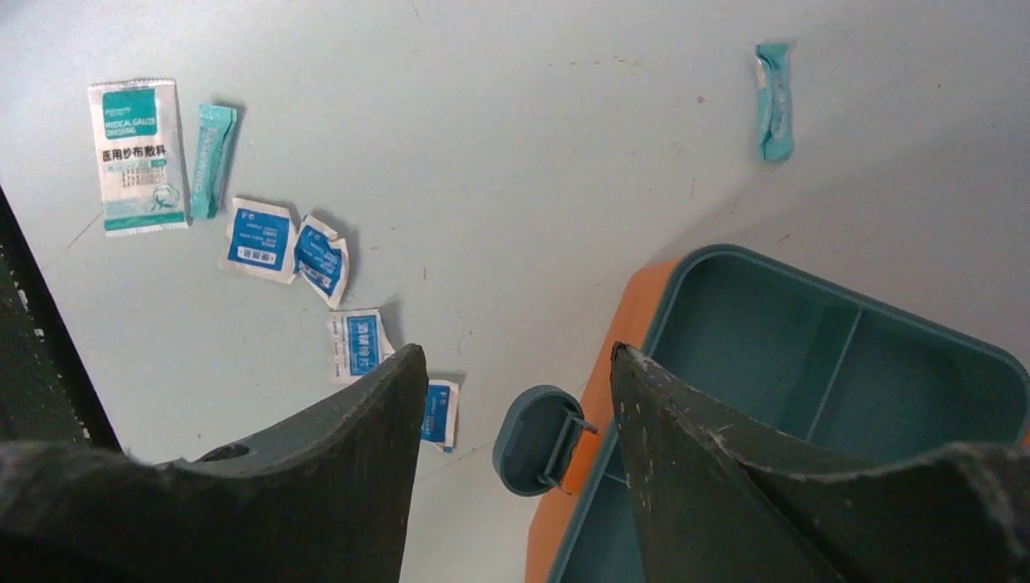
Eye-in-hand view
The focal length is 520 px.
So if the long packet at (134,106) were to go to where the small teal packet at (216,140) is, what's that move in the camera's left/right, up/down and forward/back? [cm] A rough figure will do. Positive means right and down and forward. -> +6, +2, +0
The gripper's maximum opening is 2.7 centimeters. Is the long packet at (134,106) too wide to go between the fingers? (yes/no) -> Yes
